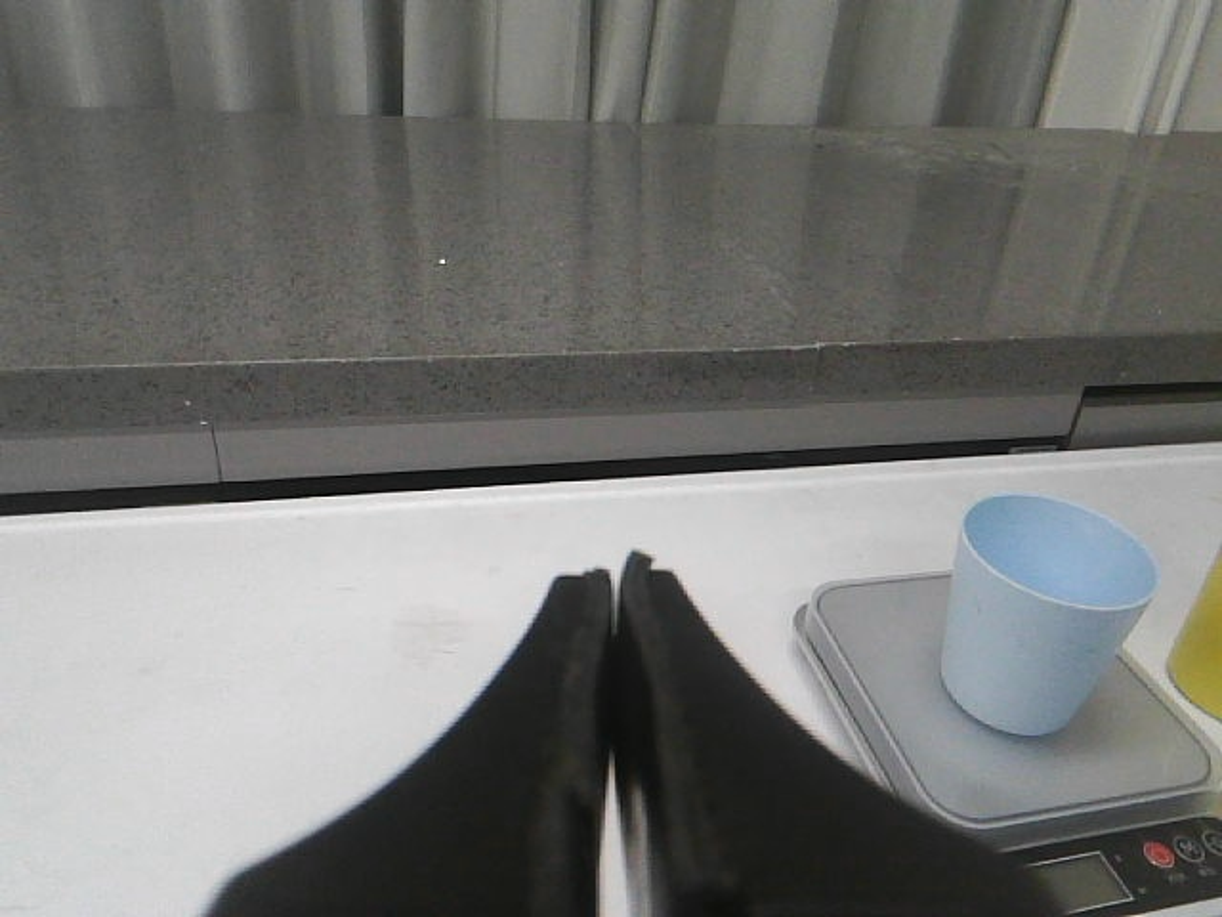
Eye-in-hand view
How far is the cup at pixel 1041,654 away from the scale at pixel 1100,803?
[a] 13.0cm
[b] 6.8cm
b
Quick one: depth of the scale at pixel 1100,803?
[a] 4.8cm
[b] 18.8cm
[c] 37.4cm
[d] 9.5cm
c
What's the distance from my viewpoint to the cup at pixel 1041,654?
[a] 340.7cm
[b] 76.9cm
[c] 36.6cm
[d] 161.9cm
c
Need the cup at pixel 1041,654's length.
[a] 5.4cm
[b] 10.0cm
b
